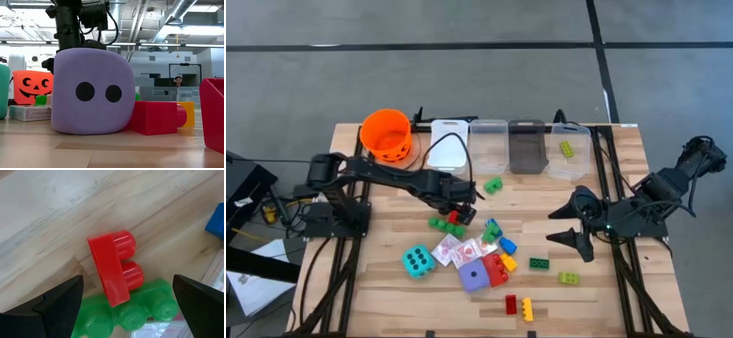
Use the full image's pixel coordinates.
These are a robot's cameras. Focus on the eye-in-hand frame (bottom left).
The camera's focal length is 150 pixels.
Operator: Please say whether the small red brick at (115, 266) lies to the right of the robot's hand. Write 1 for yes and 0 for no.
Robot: 0
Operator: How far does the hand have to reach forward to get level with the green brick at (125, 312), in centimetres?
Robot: It's 1.5 cm.
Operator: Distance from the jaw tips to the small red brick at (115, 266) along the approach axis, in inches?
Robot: It's 0.8 in.
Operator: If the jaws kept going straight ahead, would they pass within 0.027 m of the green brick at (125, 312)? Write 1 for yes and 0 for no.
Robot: 0
